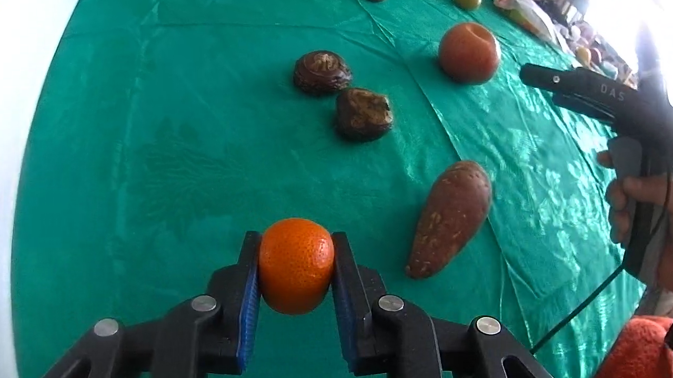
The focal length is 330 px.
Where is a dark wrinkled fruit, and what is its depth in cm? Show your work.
Position in the image: (322, 72)
Opposite edges: (293, 72), (351, 72)
Apparent size = 351 - 293 = 58 px
Real size ~ 4.4 cm
Depth = focal length * real size / apparent size = 330 * 4.4 / 58 = 25.0 cm
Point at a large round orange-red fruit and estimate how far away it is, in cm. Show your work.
Position in the image: (296, 250)
Opposite edges: (259, 266), (333, 266)
Apparent size = 333 - 259 = 74 px
Real size ~ 2.3 cm
Depth = focal length * real size / apparent size = 330 * 2.3 / 74 = 10.3 cm
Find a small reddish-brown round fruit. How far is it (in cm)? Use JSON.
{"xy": [469, 51], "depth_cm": 26.6}
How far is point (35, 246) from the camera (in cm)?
13.4
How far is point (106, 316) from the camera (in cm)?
12.5
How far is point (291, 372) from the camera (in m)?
0.128
